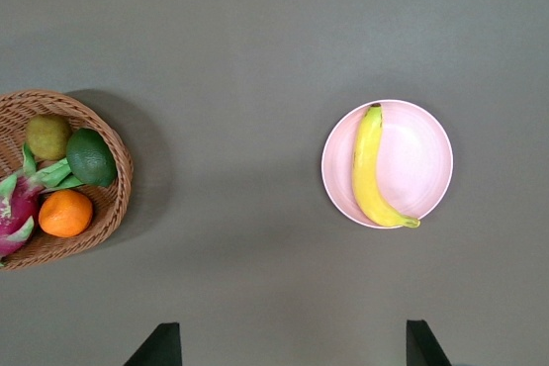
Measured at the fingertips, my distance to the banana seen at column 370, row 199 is 16.7 in.
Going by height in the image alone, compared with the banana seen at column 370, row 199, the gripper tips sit lower.
